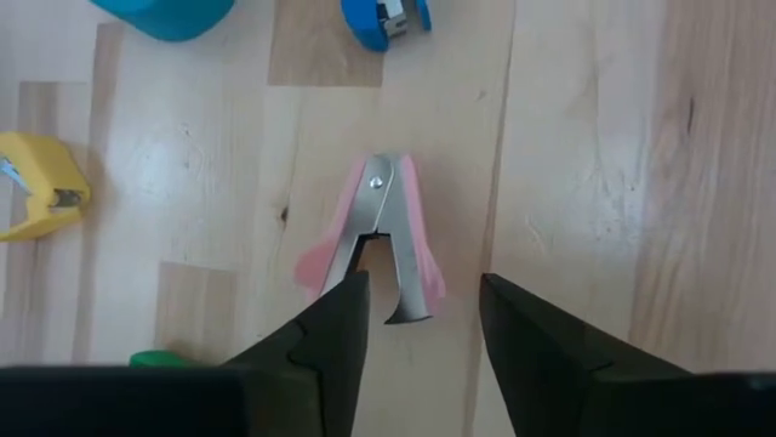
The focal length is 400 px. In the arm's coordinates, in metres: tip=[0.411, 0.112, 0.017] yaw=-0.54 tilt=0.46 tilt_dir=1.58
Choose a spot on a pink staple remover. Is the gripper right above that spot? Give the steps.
Pink staple remover: pixel (378, 206)
Going straight down, the gripper lands at: (430, 283)
Offset right in the picture ≈ -0.016 m
Offset up in the picture ≈ 0.023 m
Picture right, in the arm's axes = (cos(yaw), sin(yaw)) = (cos(-0.54), sin(-0.54)) = (0.858, -0.514)
Picture up, in the arm's axes = (-sin(yaw), cos(yaw)) = (0.514, 0.858)
Move = offset right × picture right + offset up × picture up = -0.016 × (0.858, -0.514) + 0.023 × (0.514, 0.858) = (-0.002, 0.028) m
New position = tip + move = (0.411, 0.112) + (-0.002, 0.028) = (0.409, 0.140) m
Distance to move = √((-0.002)² + 0.028²) = 0.028 m
Lined up (within 0.02 m)? 0.028 ≥ 0.02, so no
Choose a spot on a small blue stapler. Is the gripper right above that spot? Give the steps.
Small blue stapler: pixel (376, 17)
Going straight down, the gripper lands at: (430, 283)
Offset right in the picture ≈ -0.017 m
Offset up in the picture ≈ 0.083 m
Picture right, in the arm's axes = (cos(yaw), sin(yaw)) = (cos(-0.54), sin(-0.54)) = (0.858, -0.514)
Picture up, in the arm's axes = (-sin(yaw), cos(yaw)) = (0.514, 0.858)
Move = offset right × picture right + offset up × picture up = -0.017 × (0.858, -0.514) + 0.083 × (0.514, 0.858) = (0.028, 0.080) m
New position = tip + move = (0.411, 0.112) + (0.028, 0.080) = (0.439, 0.192) m
Distance to move = √(0.028² + 0.080²) = 0.085 m
Lined up (within 0.02 m)? 0.085 ≥ 0.02, so no
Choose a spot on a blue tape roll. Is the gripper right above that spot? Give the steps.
Blue tape roll: pixel (173, 20)
Going straight down, the gripper lands at: (430, 283)
Offset right in the picture ≈ -0.097 m
Offset up in the picture ≈ 0.094 m
Picture right, in the arm's axes = (cos(yaw), sin(yaw)) = (cos(-0.54), sin(-0.54)) = (0.858, -0.514)
Picture up, in the arm's axes = (-sin(yaw), cos(yaw)) = (0.514, 0.858)
Move = offset right × picture right + offset up × picture up = -0.097 × (0.858, -0.514) + 0.094 × (0.514, 0.858) = (-0.035, 0.131) m
New position = tip + move = (0.411, 0.112) + (-0.035, 0.131) = (0.376, 0.243) m
Distance to move = √((-0.035)² + 0.131²) = 0.136 m
Lined up (within 0.02 m)? 0.136 ≥ 0.02, so no
